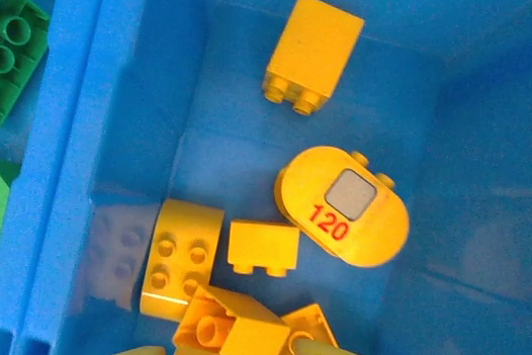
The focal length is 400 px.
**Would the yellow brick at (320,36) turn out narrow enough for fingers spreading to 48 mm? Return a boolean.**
true

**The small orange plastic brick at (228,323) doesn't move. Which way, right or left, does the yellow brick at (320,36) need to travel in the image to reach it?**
left

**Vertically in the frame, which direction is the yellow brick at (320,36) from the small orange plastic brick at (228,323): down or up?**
up

